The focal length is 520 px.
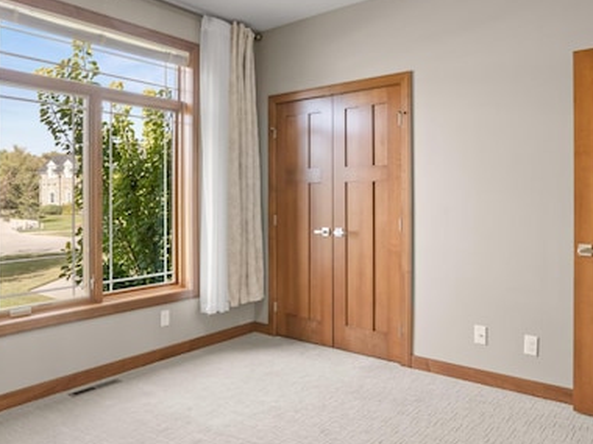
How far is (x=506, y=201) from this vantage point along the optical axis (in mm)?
3257

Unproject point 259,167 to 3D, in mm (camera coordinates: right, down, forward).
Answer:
(-321, -485, 4602)

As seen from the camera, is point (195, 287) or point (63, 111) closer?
point (63, 111)

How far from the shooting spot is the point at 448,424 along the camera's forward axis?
2.82 metres

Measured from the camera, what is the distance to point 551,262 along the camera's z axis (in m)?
3.09

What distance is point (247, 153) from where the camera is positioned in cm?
444

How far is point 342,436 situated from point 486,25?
2.66m

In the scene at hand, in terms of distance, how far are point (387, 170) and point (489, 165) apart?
2.49ft

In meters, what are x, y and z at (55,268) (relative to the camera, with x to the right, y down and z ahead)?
(-1.57, 0.30, 3.44)

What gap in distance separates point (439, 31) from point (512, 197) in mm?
1257

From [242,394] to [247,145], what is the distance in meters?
2.09

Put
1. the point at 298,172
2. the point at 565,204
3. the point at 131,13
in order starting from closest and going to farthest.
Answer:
the point at 565,204 → the point at 131,13 → the point at 298,172

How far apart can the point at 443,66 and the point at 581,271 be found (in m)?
1.61

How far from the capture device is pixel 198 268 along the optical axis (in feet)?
13.8

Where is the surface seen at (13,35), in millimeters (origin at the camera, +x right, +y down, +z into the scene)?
(-1701, -1127, 3140)

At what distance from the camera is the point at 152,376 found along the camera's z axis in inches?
142

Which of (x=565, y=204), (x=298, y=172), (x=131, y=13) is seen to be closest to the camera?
(x=565, y=204)

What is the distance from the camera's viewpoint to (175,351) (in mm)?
4032

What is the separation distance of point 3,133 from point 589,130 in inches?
132

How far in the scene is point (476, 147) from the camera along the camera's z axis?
11.1 ft

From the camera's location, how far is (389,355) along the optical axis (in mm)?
3875

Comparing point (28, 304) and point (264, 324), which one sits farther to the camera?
point (264, 324)

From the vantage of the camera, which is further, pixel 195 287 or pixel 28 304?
pixel 195 287
